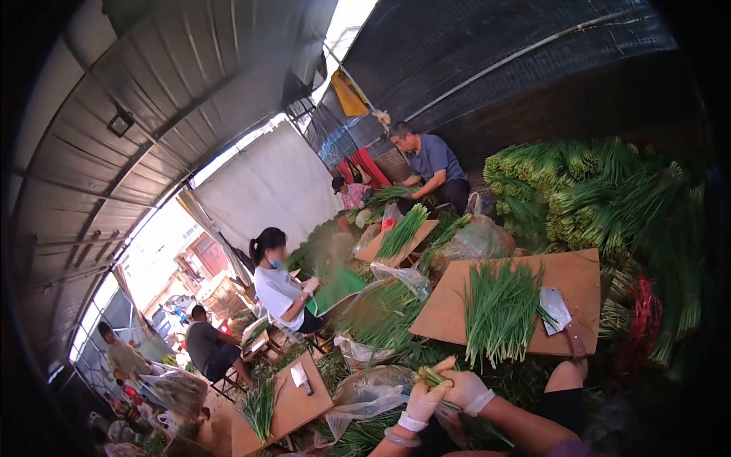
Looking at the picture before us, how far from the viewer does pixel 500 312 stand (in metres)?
0.585

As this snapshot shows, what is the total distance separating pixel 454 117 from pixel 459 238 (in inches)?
37.90

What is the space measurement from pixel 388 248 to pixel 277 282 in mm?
714

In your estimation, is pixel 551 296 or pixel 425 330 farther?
pixel 425 330

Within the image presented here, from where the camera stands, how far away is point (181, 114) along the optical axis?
6.106 ft

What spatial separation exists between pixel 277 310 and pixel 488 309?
44.31 inches

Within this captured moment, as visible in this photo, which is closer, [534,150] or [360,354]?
[360,354]

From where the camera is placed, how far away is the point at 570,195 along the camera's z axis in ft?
2.145

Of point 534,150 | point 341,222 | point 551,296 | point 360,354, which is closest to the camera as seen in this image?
point 551,296

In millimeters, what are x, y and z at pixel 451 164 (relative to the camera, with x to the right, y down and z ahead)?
(659, -446, 1689)

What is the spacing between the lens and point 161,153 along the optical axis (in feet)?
6.739

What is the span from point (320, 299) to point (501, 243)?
3.759ft

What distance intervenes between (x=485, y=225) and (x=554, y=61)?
109.5 cm

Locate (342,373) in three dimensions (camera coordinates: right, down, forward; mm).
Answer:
(-140, 899, 1179)

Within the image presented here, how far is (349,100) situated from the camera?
7.069 ft

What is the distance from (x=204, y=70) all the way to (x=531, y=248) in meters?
3.142

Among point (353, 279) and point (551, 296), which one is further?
point (353, 279)

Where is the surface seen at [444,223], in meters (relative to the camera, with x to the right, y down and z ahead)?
(0.615, 0.011, 1.773)

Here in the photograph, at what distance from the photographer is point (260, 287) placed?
48.80 inches

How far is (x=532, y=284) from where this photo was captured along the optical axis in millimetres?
598

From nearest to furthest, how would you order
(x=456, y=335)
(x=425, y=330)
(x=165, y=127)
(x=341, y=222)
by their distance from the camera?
1. (x=456, y=335)
2. (x=425, y=330)
3. (x=165, y=127)
4. (x=341, y=222)

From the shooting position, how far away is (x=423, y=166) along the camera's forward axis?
1760mm

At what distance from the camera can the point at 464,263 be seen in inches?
36.74
